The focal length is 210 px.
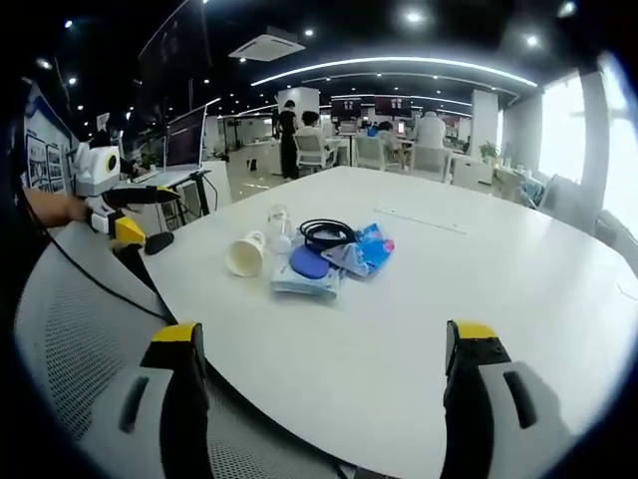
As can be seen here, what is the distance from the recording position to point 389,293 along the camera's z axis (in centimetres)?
31.8

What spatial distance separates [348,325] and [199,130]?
0.777 metres

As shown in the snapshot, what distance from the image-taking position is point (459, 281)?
32.5cm

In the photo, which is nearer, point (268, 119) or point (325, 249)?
point (325, 249)

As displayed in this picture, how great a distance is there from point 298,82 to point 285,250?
20.565ft

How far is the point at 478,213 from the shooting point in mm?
621

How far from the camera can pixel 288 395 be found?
17.6 centimetres

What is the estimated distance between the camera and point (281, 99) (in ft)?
15.944

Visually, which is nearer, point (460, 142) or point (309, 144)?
point (309, 144)

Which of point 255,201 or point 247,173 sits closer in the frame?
point 255,201

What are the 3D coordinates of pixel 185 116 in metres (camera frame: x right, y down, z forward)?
(-0.571, -0.497, 0.635)

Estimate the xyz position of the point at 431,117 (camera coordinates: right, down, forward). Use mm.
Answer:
(1353, -1470, 2061)

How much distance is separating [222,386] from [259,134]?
6.140m

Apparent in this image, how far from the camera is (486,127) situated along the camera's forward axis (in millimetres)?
3428

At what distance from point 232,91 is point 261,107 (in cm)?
103.8

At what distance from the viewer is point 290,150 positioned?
3628 mm

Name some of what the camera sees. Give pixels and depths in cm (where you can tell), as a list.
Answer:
- coiled black cable [325,235]
- blue round lid [309,262]: 37.9 cm
- white table [478,289]: 29.7 cm
- small clear bottle [279,222]
- ruler-like strip [419,218]: 57.5 cm
- wipes pack [302,283]: 31.7 cm

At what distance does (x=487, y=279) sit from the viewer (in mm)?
316
